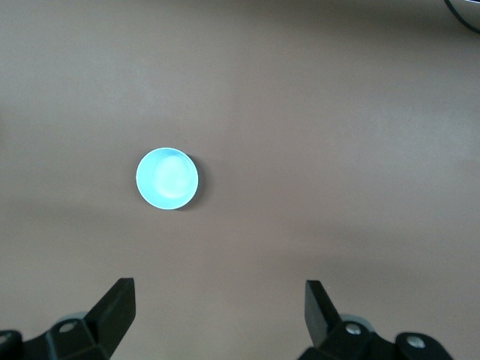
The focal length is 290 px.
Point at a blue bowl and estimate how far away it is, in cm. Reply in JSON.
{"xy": [166, 177], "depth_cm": 59.5}
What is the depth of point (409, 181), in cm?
58.8
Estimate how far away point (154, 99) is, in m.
0.578
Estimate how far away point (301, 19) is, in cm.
55.4
